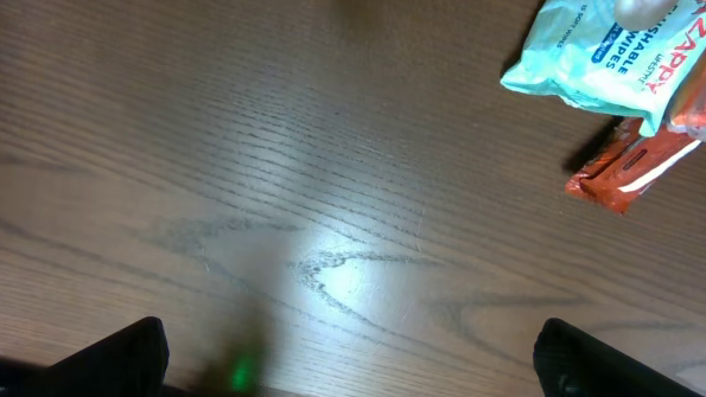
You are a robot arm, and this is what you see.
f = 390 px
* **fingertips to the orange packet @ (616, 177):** 209 millimeters
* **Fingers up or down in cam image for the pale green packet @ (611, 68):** Up
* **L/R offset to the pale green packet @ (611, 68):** Right 127 millimeters
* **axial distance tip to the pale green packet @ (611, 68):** 124 millimeters
